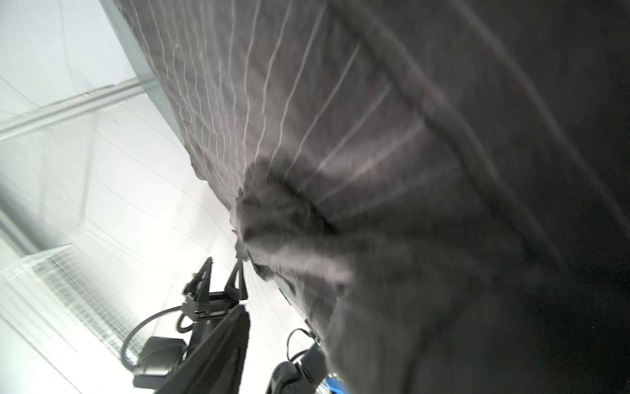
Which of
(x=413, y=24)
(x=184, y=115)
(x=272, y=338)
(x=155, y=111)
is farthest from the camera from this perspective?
(x=272, y=338)

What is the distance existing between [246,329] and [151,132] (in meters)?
0.750

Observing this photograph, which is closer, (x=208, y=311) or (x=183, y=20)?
(x=183, y=20)

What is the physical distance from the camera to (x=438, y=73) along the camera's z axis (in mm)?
43

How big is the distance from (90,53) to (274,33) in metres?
0.690

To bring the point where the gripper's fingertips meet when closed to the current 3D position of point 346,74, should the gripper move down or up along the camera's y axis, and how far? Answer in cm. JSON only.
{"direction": "up", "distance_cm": 7.8}

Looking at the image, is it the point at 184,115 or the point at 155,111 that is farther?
the point at 155,111

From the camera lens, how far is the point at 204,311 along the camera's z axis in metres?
0.428

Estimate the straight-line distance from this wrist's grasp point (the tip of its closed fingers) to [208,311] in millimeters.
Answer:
433

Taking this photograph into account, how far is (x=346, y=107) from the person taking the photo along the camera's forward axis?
0.200 feet

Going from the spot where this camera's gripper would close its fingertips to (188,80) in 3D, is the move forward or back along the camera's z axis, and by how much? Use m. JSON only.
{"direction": "forward", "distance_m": 0.056}

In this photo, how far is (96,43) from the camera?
476 mm

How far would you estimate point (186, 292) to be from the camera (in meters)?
0.420

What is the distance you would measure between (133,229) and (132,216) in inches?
1.33

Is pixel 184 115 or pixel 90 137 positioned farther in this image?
pixel 90 137

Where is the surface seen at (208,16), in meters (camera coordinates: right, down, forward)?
(-0.041, -0.062, 0.083)

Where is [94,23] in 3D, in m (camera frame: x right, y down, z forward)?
(-0.448, -0.315, 0.441)

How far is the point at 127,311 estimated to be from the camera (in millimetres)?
589

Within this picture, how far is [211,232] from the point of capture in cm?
71.0

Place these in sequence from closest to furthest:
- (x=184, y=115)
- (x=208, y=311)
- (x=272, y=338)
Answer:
(x=184, y=115) → (x=208, y=311) → (x=272, y=338)

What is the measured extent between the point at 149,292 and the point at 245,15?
2.550 ft

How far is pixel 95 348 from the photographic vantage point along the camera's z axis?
55.0cm

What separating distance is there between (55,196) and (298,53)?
2.596ft

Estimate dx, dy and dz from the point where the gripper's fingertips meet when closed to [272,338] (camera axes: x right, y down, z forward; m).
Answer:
(-0.162, 0.440, 0.698)

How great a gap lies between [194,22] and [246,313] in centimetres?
11.6

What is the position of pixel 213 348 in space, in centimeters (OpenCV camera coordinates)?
(-3.3, 4.6, 6.9)

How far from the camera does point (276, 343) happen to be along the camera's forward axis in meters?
0.801
